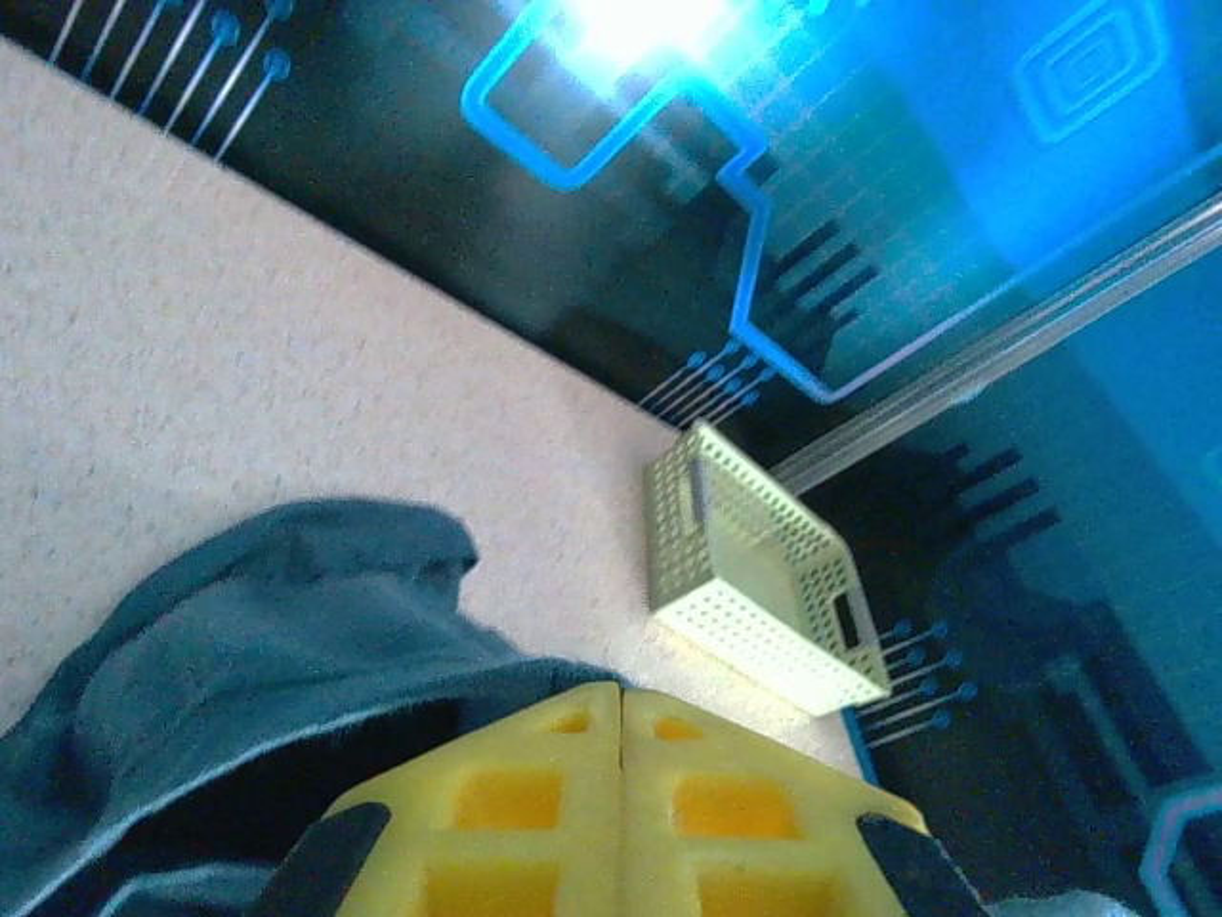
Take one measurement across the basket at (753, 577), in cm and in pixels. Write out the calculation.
Physical size: about 32.1 cm
Edges: (645, 490), (887, 695)
Size in pixels = sqrt((887 - 645)^2 + (695 - 490)^2) = 317 px
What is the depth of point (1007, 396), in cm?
89.0
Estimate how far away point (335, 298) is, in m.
0.577
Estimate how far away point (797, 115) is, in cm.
63.8
